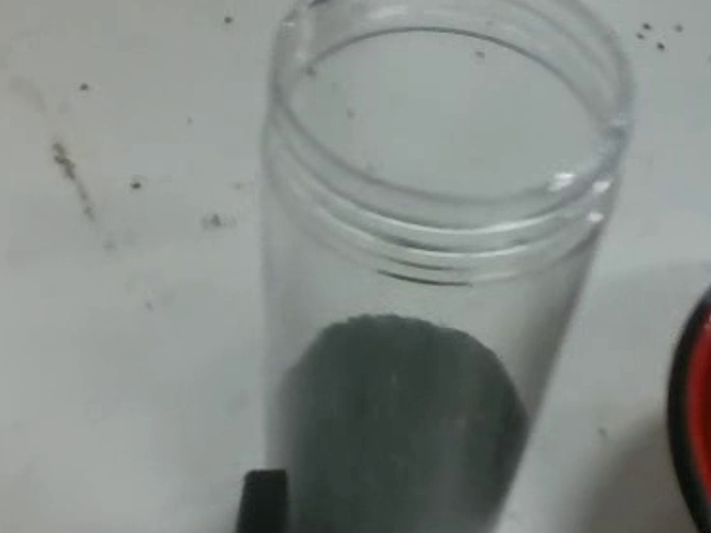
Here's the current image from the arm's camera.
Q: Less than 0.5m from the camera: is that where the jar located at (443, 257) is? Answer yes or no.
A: yes
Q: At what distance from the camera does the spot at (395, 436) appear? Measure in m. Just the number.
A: 0.23
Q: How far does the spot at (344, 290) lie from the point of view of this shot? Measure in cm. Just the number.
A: 20
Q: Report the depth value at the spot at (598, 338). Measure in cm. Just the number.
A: 39
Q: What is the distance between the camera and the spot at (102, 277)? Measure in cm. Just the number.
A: 39
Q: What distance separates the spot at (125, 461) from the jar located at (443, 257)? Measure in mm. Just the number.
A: 188
